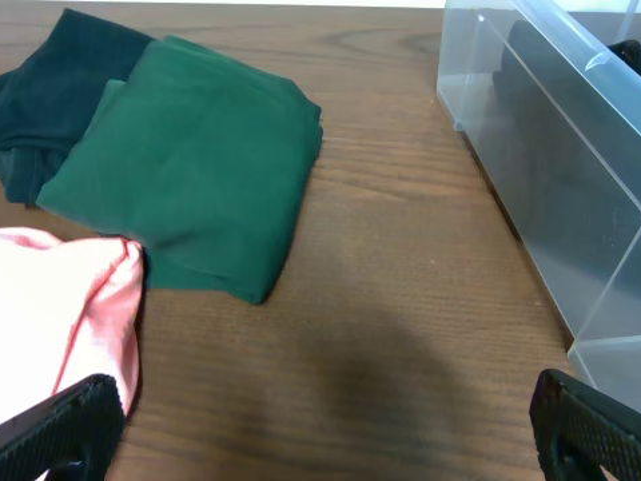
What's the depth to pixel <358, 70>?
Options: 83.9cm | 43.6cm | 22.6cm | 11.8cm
43.6cm
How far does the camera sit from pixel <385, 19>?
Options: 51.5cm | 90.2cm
51.5cm
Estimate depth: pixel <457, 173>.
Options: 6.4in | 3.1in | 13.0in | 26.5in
13.0in
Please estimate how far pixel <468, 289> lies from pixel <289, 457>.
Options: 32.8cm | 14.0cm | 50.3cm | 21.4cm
14.0cm
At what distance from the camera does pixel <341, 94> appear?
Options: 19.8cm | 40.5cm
40.5cm
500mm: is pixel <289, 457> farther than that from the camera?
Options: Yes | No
No
